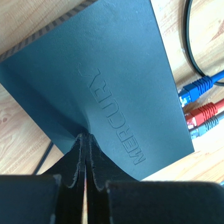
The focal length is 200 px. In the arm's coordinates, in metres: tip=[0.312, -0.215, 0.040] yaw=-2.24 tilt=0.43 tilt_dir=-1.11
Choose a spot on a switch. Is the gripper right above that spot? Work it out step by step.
Switch: at (110, 70)
Going straight down, the gripper lands at: (79, 119)
Offset right in the image ≈ 0.016 m
Offset up in the image ≈ 0.051 m
Image right, in the arm's axes = (cos(yaw), sin(yaw)) = (cos(-2.24), sin(-2.24)) = (-0.620, -0.784)
Image up, in the arm's axes = (-sin(yaw), cos(yaw)) = (0.784, -0.620)
Move = offset right × image right + offset up × image up = 0.016 × (-0.620, -0.784) + 0.051 × (0.784, -0.620) = (0.030, -0.044) m
New position = tip + move = (0.312, -0.215) + (0.030, -0.044) = (0.342, -0.259) m
Length of the move = √(0.030² + (-0.044)²) = 0.053 m
Lined up (within 0.02 m)? 0.053 ≥ 0.02, so no
